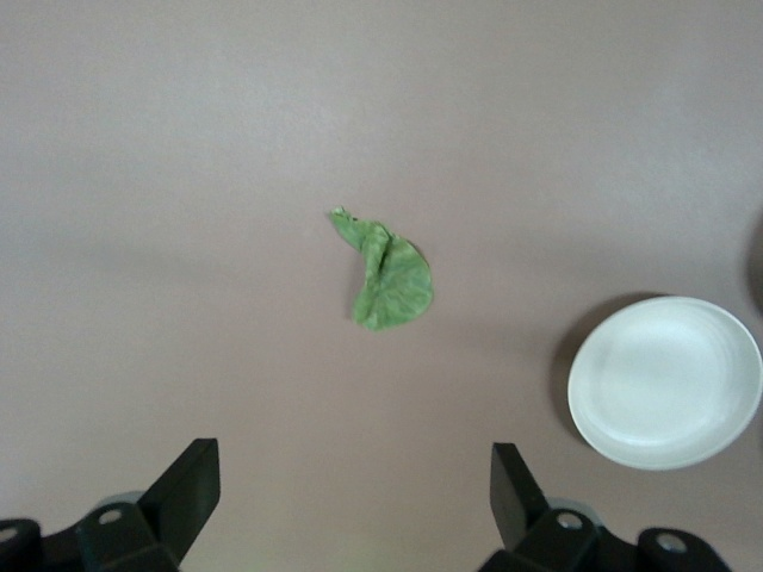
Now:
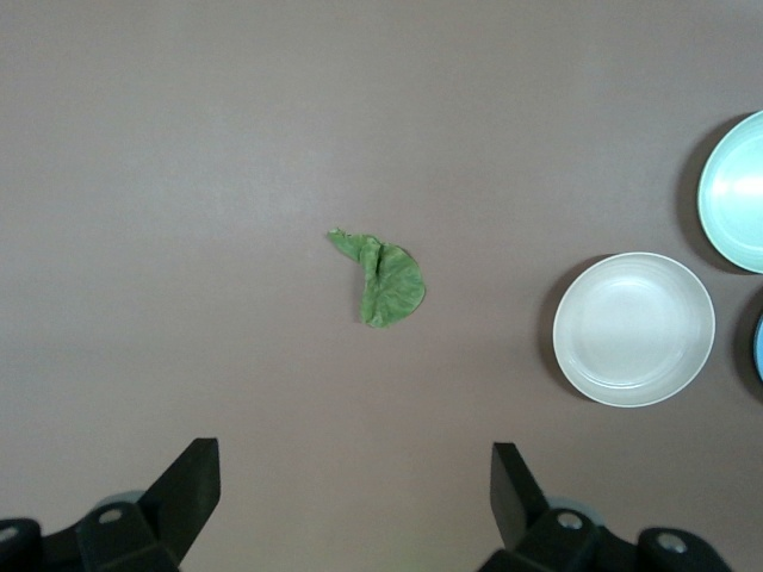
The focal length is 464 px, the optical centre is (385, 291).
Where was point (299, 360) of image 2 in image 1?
[277, 349]
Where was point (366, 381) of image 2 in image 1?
[348, 385]
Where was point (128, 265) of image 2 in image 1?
[94, 209]
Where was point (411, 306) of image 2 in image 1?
[414, 313]
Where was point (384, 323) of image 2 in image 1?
[379, 326]
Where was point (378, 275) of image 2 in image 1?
[381, 272]
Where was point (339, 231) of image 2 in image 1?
[343, 212]
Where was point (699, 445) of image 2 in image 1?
[704, 515]
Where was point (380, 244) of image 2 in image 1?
[389, 237]
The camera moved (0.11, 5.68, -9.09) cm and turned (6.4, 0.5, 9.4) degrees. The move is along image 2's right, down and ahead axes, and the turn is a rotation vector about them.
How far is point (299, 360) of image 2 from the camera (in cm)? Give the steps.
Same point in image 1: (277, 349)
Lens distortion: small
With the camera's turn undone = (277, 349) rotated by (-6.4, -0.5, -9.4) degrees = (286, 420)
Shift in y = 420 − 360 = 60 px
Pixels from centre = 420 − 291 = 129 px
Depth = (focal length × move down − pixels from centre × move ahead) ÷ shift = (464 × 5.68 − 129 × (-9.09)) ÷ 60 = (2635.52 − (-1172.61)) ÷ 60 = 3808.13 ÷ 60 = 63.5 cm
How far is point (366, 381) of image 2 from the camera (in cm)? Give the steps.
Same point in image 1: (348, 385)
Lens distortion: small
With the camera's turn undone = (348, 385) rotated by (-6.4, -0.5, -9.4) degrees = (363, 446)
Shift in y = 446 − 381 = 65 px
Pixels from centre = 446 − 291 = 155 px
Depth = (focal length × move down − pixels from centre × move ahead) ÷ shift = (464 × 5.68 − 155 × (-9.09)) ÷ 65 = (2635.52 − (-1408.95)) ÷ 65 = 4044.47 ÷ 65 = 62.2 cm
